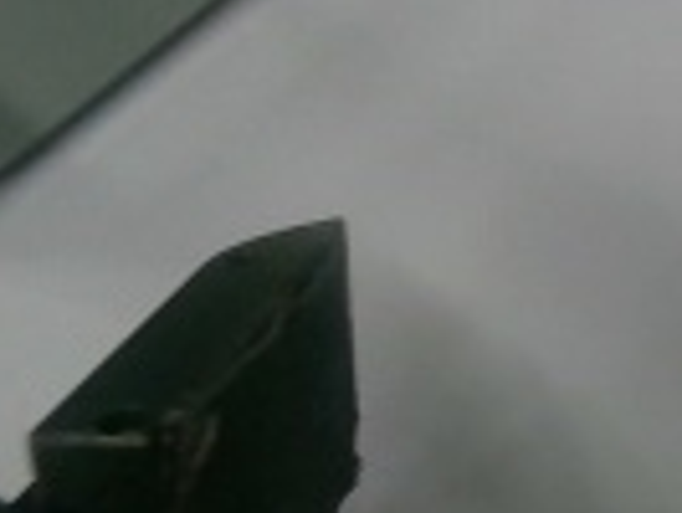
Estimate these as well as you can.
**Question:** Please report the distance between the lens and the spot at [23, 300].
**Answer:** It's 13.5 centimetres away.

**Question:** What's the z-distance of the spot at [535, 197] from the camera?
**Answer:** The depth is 12.7 centimetres.

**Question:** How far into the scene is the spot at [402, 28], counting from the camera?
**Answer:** Maybe 14.4 centimetres.

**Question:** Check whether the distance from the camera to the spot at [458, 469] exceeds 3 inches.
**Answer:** yes

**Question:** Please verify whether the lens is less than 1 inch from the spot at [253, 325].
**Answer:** no

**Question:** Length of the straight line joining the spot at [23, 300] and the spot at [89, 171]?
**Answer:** My estimate is 1.7 centimetres.

